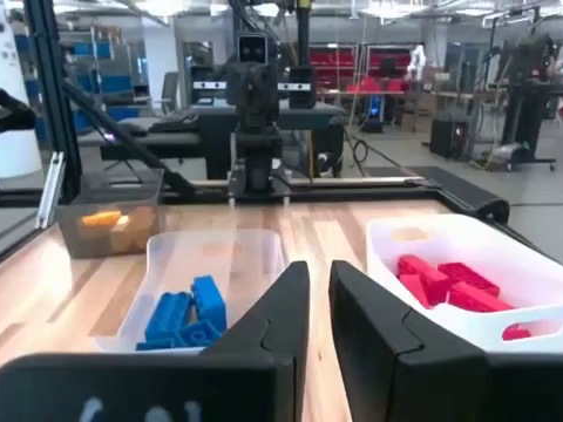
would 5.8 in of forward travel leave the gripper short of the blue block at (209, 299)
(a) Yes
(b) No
a
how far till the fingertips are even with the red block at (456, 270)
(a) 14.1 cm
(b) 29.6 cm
b
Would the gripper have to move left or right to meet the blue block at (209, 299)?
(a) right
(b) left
b
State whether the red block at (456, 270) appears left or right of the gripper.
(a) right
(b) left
a
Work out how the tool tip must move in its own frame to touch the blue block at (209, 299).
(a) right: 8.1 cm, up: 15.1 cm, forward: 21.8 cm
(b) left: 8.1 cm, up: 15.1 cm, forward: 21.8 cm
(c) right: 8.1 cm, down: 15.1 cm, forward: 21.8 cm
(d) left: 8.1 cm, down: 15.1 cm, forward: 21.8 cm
d
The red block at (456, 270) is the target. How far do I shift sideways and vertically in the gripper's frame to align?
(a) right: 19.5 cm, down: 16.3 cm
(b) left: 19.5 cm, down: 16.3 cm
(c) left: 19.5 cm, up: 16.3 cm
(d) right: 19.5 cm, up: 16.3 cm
a
